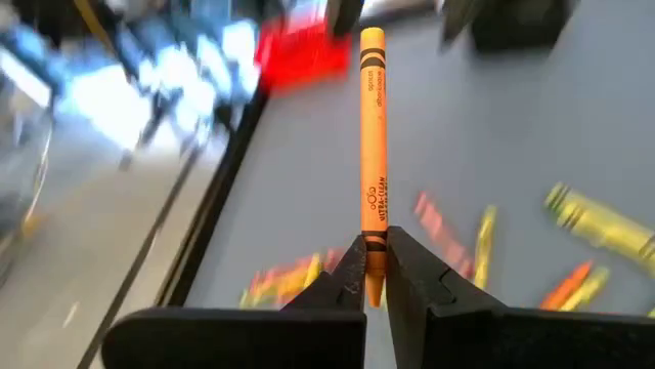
| the point at (276,281) distance to camera | 29.9 cm |
| lens-to-orange crayon at pixel (374,154) distance | 10.5 cm |
| the point at (58,53) depth from viewpoint | 194.6 cm |
| the point at (130,308) depth from viewpoint | 147.9 cm |
| the point at (33,235) camera depth | 218.7 cm |
| real distance the point at (130,308) to the orange crayon at pixel (374,154) | 174.1 cm |
| dist the point at (33,235) to the point at (257,75) | 254.6 cm |
| the point at (257,75) observed depth | 52.8 cm |
